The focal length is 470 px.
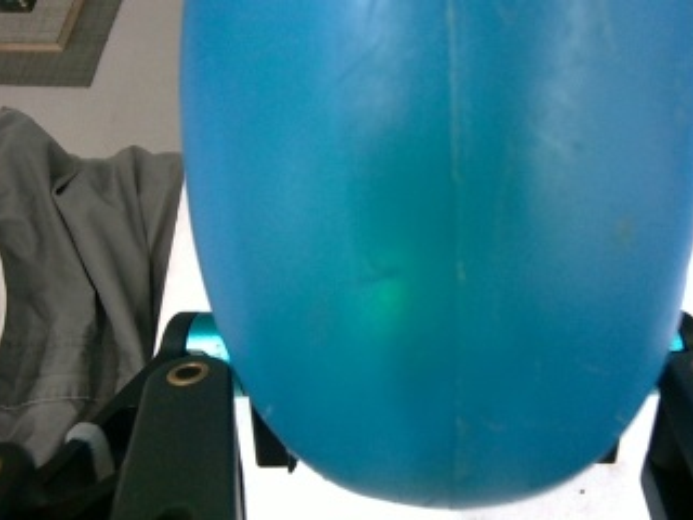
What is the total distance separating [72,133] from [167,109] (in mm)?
261

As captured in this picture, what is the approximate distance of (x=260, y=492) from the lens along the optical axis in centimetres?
25.7

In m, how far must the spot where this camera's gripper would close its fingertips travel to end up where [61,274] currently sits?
0.32

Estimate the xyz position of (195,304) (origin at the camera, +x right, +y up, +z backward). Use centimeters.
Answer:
(-9.6, -2.8, -30.5)

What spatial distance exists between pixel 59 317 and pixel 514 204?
0.36 m

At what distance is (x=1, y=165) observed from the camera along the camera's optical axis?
33.9 cm

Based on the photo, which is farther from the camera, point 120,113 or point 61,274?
point 120,113

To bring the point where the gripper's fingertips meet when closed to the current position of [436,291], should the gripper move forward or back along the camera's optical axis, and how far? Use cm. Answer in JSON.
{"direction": "back", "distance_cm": 6.4}

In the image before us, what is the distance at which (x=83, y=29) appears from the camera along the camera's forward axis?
4.715 feet

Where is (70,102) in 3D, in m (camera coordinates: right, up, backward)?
(-0.759, 0.433, -1.327)

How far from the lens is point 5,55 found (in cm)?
142.8

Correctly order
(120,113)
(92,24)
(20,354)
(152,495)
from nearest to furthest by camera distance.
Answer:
(152,495) < (20,354) < (120,113) < (92,24)

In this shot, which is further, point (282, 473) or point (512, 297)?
point (282, 473)

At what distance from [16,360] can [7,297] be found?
0.142 ft

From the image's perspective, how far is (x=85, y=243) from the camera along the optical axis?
339mm

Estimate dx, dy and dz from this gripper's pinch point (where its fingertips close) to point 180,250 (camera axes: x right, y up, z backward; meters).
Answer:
(-0.125, 0.013, -0.210)

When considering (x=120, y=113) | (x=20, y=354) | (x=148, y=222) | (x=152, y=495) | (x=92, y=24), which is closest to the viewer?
(x=152, y=495)

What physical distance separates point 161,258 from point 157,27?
1315 mm

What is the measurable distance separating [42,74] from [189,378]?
1656mm

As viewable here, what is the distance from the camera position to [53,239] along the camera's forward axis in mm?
344

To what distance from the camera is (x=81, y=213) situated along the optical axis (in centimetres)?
34.1

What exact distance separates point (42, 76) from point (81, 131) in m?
0.26

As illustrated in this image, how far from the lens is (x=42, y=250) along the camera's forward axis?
13.51 inches

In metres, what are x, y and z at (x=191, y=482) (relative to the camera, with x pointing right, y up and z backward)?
(-0.016, -0.022, -0.048)

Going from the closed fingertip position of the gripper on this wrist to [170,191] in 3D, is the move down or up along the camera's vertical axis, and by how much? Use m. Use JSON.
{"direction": "up", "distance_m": 0.062}

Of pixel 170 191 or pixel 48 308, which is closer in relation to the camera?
pixel 48 308

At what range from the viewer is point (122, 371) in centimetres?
34.4
